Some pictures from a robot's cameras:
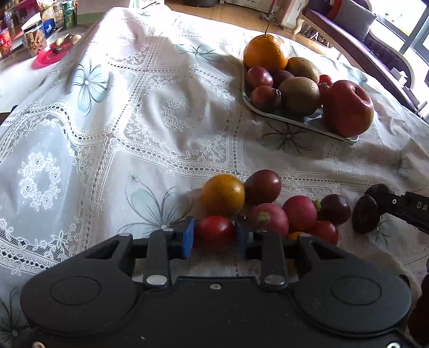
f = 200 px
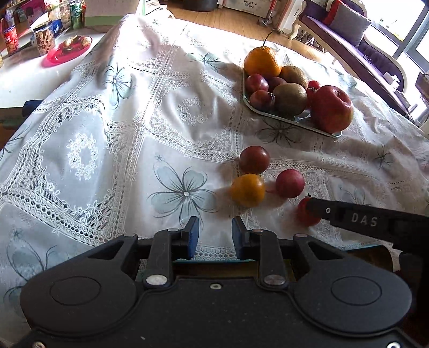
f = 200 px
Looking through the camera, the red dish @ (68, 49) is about 44.0 cm away.
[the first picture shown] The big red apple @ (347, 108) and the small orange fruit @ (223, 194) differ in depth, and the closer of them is the small orange fruit.
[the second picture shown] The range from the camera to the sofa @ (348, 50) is 105.1 cm.
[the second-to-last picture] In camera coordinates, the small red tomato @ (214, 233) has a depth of 14.1 cm.
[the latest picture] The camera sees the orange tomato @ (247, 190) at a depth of 21.1 cm.
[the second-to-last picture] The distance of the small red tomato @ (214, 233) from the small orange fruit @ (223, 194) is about 3.8 cm.
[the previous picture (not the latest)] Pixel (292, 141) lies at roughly 23.9 cm from the camera.
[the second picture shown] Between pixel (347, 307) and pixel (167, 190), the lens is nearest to pixel (347, 307).
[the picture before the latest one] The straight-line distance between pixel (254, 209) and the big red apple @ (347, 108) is 17.7 cm.
